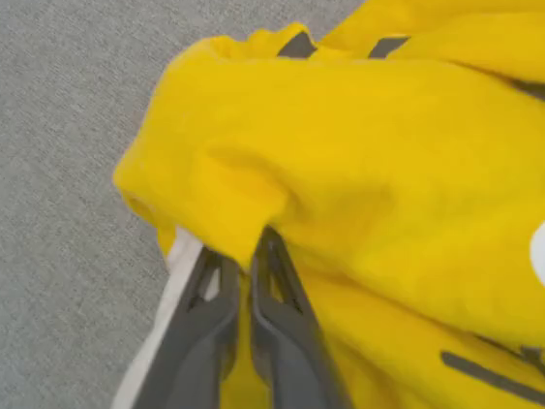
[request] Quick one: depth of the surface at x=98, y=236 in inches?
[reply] It's roughly 6.6 in from the lens.
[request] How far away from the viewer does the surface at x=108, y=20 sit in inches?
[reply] I'd estimate 7.5 in.
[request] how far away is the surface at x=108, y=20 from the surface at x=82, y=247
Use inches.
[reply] It's about 3.7 in.
